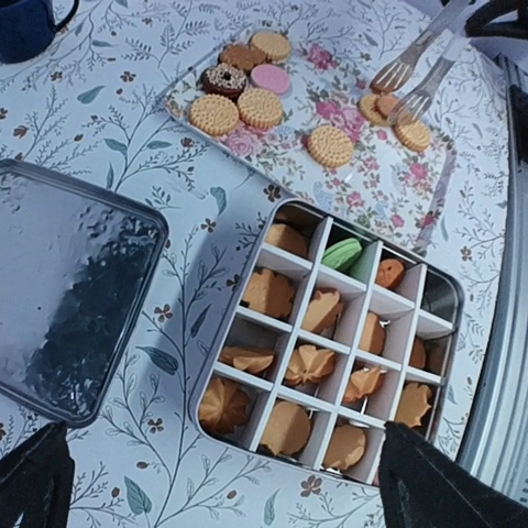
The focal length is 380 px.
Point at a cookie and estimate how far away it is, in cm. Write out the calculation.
Location: (213, 114)
Opposite edges: (189, 115), (238, 115)
Size in pixels = 238 - 189 = 49 px
True size ~ 4.7 cm
Distance = focal length * true size / size in pixels = 380 * 4.7 / 49 = 36.4 cm
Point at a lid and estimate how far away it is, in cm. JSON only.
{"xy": [31, 299], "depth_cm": 27.1}
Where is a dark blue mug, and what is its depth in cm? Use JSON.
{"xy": [19, 28], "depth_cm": 30.4}
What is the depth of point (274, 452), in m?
0.245
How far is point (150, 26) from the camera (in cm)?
39.3
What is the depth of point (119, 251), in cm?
29.5
